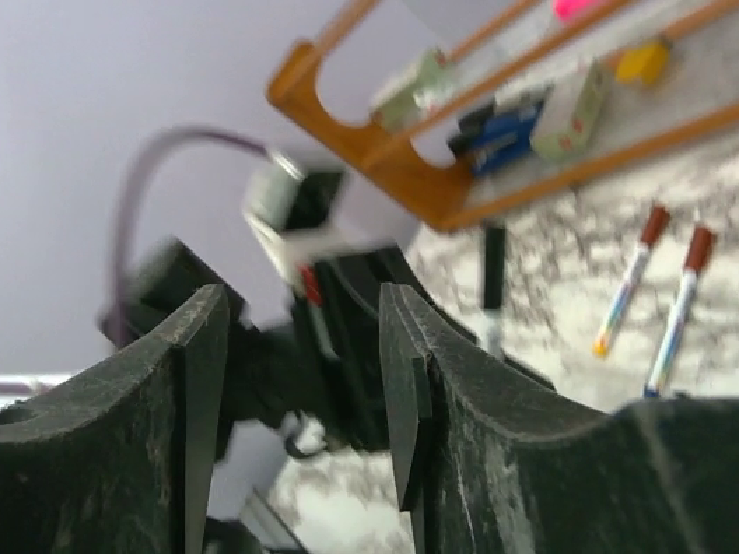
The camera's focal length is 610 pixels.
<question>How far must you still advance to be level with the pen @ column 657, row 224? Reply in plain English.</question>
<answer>Approx. 23.1 centimetres.</answer>
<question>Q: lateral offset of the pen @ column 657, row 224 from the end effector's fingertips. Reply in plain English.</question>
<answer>Roughly 27.5 centimetres to the right for the pen @ column 657, row 224.</answer>
